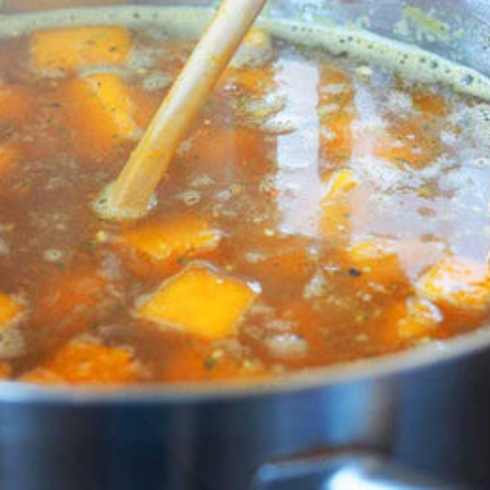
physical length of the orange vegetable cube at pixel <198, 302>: 1.3 inches
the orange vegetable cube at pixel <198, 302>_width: 0.8 inches
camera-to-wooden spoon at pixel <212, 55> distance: 22.1 inches
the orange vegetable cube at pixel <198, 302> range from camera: 22.3 inches
